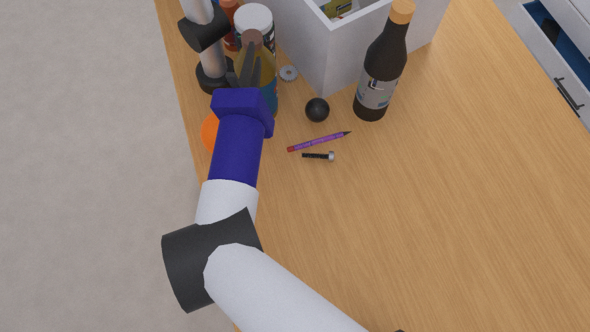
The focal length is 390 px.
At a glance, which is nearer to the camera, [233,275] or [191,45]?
[233,275]

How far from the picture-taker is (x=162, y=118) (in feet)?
5.628

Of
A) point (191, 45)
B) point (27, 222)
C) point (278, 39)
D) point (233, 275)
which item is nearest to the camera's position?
point (233, 275)

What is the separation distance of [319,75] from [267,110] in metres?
0.250

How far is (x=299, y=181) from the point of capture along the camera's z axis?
0.643m

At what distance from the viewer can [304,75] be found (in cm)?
72.1

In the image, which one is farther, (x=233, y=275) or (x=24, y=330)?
(x=24, y=330)

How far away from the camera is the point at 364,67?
0.597 meters

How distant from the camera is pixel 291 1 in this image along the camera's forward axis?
61.7 centimetres

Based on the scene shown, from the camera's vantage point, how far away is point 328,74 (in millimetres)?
649

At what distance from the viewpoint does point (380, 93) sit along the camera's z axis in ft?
2.016

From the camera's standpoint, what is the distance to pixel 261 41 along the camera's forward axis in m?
0.536

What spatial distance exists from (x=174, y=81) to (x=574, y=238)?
2.340 feet

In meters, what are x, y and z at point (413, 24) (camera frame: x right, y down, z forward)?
(0.202, -0.242, 0.675)

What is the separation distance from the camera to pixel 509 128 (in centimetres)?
69.1

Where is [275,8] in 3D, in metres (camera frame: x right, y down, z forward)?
(-0.034, -0.273, 0.684)

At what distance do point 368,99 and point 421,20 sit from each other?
0.180 metres

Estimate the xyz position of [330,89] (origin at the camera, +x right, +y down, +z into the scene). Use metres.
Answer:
(0.064, -0.135, 0.698)

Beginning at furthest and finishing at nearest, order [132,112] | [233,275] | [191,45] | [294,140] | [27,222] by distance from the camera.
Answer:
[132,112]
[27,222]
[294,140]
[191,45]
[233,275]

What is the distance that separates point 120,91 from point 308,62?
4.490 ft

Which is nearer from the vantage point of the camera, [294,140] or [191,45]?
[191,45]

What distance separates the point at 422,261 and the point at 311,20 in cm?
39.7

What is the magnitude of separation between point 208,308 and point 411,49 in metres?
1.105
